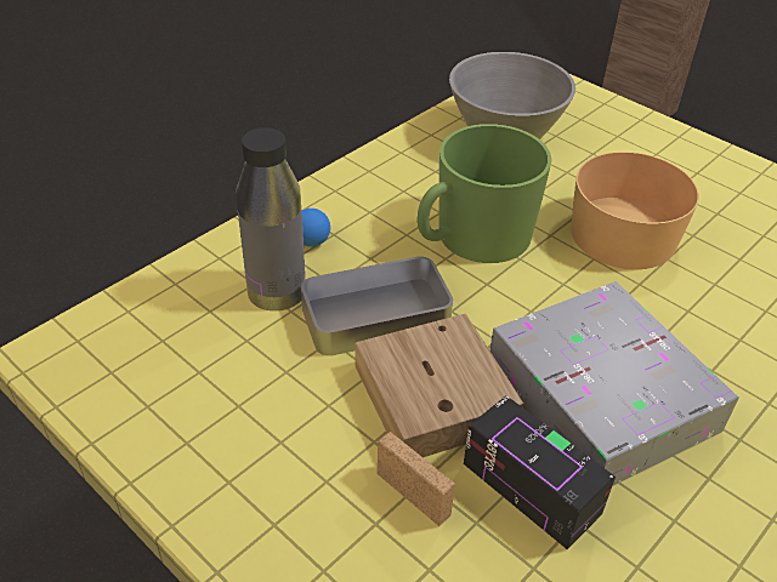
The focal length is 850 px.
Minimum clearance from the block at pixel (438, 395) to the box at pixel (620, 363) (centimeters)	0.6 centimetres
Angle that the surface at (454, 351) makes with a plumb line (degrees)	90°
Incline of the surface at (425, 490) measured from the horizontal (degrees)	90°
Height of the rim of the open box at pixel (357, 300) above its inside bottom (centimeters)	2.3 centimetres
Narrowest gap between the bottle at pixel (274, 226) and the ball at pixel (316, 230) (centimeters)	2.7 centimetres
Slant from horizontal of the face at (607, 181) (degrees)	85°
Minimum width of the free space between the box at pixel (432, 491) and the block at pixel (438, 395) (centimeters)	0.7 centimetres
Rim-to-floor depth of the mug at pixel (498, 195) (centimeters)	8.0 centimetres
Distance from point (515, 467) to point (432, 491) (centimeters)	5.3 centimetres
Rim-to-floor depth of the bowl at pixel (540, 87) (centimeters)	6.0 centimetres
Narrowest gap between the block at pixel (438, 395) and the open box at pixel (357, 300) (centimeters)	1.1 centimetres
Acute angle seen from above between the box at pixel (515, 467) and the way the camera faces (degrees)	45°
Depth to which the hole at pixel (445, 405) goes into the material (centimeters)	0.9 centimetres
